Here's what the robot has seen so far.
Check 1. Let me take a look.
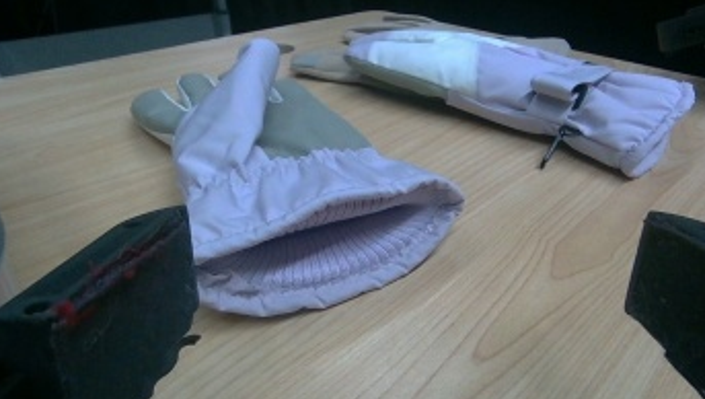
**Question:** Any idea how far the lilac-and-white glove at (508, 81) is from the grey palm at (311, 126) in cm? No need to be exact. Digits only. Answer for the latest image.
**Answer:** 13

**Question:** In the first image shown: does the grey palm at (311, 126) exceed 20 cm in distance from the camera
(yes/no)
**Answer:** Yes.

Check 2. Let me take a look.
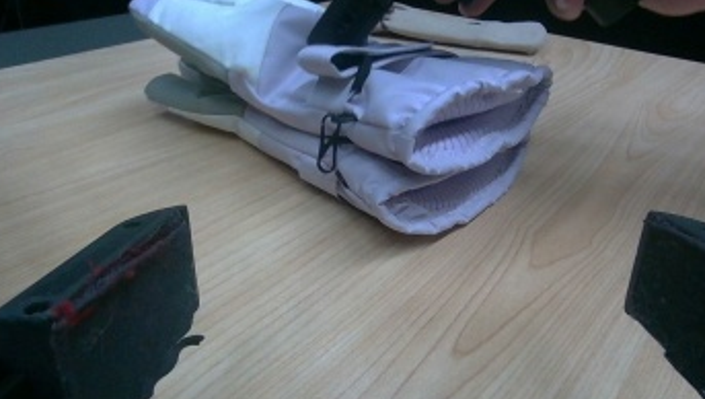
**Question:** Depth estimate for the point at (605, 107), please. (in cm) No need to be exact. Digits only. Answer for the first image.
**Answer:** 26

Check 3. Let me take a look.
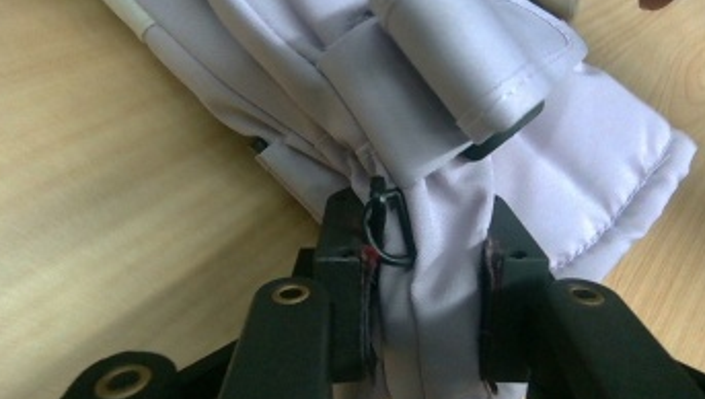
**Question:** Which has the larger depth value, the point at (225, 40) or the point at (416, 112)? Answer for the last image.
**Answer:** point at (225, 40)

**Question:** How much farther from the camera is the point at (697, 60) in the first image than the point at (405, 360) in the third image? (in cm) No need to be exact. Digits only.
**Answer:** 37

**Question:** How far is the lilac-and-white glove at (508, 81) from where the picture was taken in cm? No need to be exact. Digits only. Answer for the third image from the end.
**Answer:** 29

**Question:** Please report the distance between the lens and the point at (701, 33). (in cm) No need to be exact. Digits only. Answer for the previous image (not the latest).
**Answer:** 43

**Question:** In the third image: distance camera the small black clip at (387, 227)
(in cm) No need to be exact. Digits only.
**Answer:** 9

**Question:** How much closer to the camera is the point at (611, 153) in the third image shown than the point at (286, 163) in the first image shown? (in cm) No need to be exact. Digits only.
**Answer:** 8

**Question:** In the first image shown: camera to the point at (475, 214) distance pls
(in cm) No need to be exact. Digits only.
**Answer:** 23

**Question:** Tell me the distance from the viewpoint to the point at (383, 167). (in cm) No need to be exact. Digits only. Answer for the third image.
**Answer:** 9

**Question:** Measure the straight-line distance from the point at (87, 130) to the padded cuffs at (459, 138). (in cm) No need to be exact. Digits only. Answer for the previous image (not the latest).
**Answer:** 25

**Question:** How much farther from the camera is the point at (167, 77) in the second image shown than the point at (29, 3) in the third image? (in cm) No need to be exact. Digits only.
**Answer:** 19

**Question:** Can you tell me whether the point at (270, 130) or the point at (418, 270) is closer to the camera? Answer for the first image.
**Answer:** point at (418, 270)

